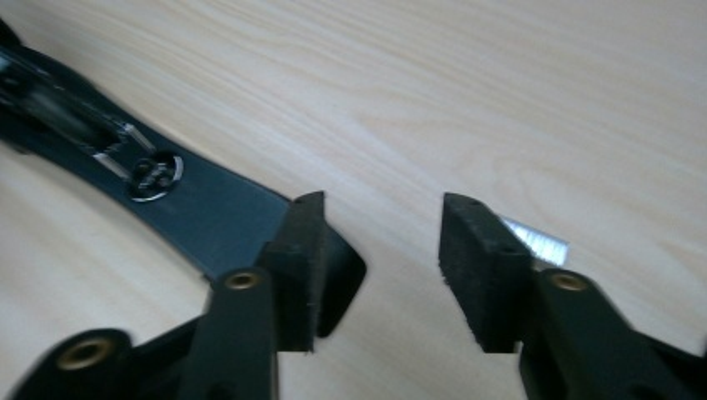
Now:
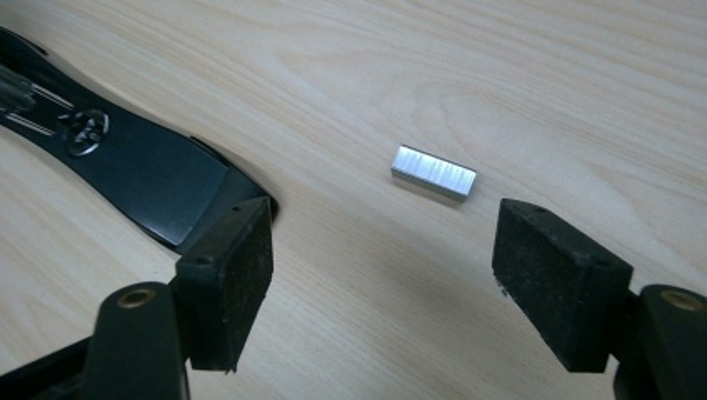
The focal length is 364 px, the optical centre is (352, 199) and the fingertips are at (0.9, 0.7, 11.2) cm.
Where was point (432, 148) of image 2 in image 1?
[516, 218]
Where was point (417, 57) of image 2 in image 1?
[492, 132]
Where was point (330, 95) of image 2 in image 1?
[412, 160]
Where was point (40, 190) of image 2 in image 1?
[77, 235]
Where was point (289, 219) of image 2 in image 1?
[376, 281]
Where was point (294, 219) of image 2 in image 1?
[381, 281]
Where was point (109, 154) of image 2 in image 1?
[179, 201]
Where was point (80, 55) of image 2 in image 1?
[138, 95]
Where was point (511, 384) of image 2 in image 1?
out of view
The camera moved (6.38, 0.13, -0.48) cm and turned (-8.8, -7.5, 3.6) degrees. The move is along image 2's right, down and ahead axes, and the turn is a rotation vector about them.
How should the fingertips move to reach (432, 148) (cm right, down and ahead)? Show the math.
Match in image 1: (516, 218)
Lens distortion: small
Corrected for the turn = (516, 218) rotated by (8.8, 7.5, -3.6) degrees = (578, 148)
Disparity in x = 578 - 432 = 146 px
Pixels from centre = 578 - 352 = 226 px
Depth = (focal length × move right - pixels from centre × move ahead) / disparity = (364 × 6.38 - 226 × (-0.48)) / 146 = (2322.32 - (-108.48)) / 146 = 2430.8 / 146 = 16.6 cm
Right of the camera = (x - centre x) × depth / focal length = (432 - 352) × 16.6 / 364 = 3.6 cm
Down from the camera = (y - centre y) × depth / focal length = (148 - 199) × 16.6 / 364 = -2.3 cm
Offset = (right, down, depth) - fingertips = (3.6, -2.3, 16.6) - (0.9, 0.7, 11.2) = (2.7, -3.0, 5.4) cm
If I closed now, would that point be between the fingertips? no
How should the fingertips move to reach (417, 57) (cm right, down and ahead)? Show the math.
Match in image 1: (492, 132)
Lens distortion: small
Corrected for the turn = (492, 132) rotated by (8.8, 7.5, -3.6) degrees = (551, 54)
Disparity in x = 551 - 417 = 134 px
Pixels from centre = 551 - 352 = 199 px
Depth = (focal length × move right - pixels from centre × move ahead) / disparity = (364 × 6.38 - 199 × (-0.48)) / 134 = (2322.32 - (-95.52)) / 134 = 2417.84 / 134 = 18.0 cm
Right of the camera = (x - centre x) × depth / focal length = (417 - 352) × 18.0 / 364 = 3.2 cm
Down from the camera = (y - centre y) × depth / focal length = (57 - 199) × 18.0 / 364 = -7.0 cm
Offset = (right, down, depth) - fingertips = (3.2, -7.0, 18.0) - (0.9, 0.7, 11.2) = (2.3, -7.7, 6.8) cm
If I closed now, would that point be between the fingertips? no
